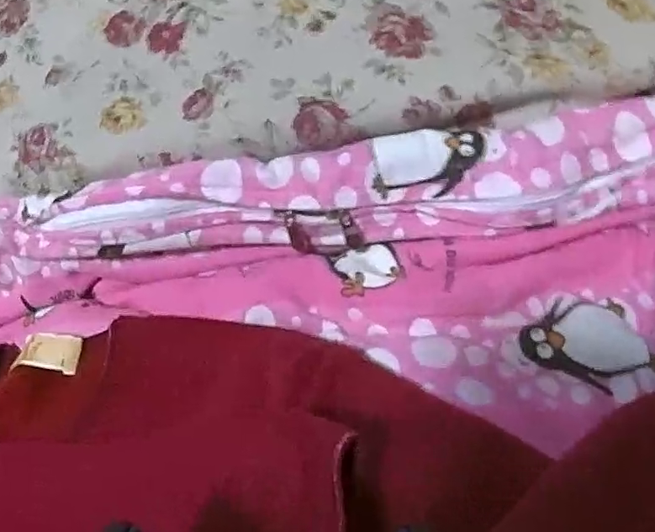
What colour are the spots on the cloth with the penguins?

The spots are white.

Please tell me the depth of the tan neck label @ 50,354 as seen from the camera.

0.225m

depth from camera for the cream floral sheet @ 286,20

0.231m

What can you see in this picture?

A dark red garment with a small label lies by a pink penguin-print cloth, on top of a cream fabric with a floral pattern.

Ranking the spot at 283,340 and the spot at 101,122 by distance from the camera, which comes out farther?

The spot at 101,122

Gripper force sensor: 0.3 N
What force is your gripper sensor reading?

My gripper force sensor reads 0.3 N.

